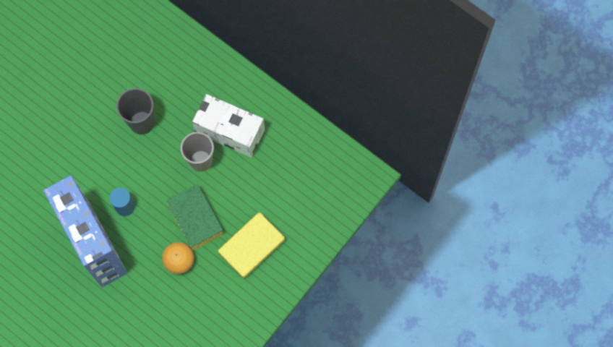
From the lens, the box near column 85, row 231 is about 2.4 m away.
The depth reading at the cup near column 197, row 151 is 2.6 m.
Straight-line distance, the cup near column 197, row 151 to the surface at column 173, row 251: 0.2 m.
